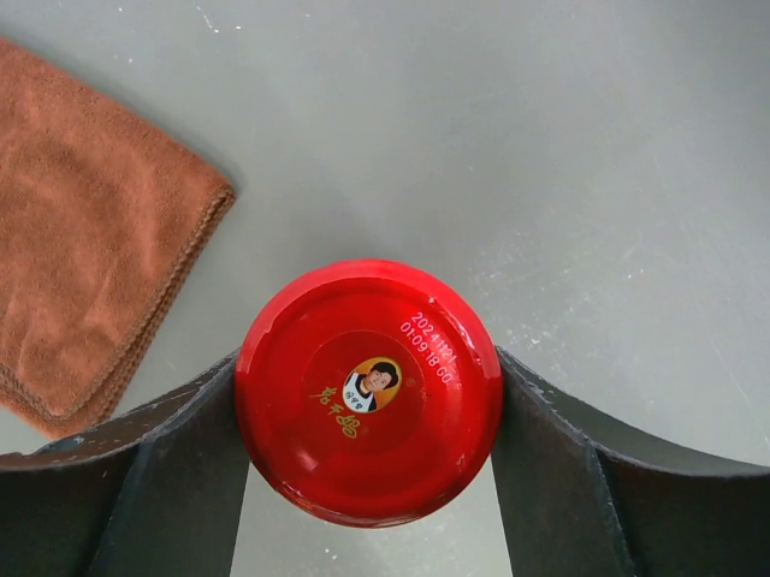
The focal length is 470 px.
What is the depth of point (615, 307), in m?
0.240
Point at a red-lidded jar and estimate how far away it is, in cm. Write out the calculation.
Location: (369, 381)
Opposite edges: (368, 260), (368, 527)
Size in the image = 527 - 260 = 267 px
Physical size ≈ 6.5 cm
Depth = focal length * physical size / size in the image = 470 * 6.5 / 267 = 11.4 cm
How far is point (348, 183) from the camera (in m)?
0.248
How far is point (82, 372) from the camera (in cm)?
24.3
